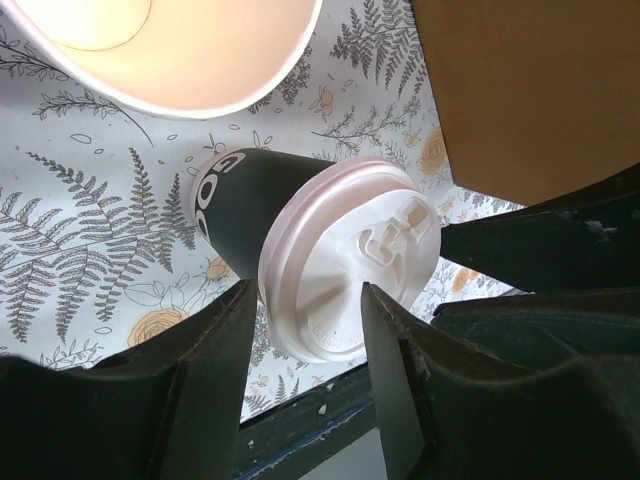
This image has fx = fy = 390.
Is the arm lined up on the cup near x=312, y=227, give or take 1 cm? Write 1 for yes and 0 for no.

0

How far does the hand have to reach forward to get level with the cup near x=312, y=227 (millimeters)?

10 mm

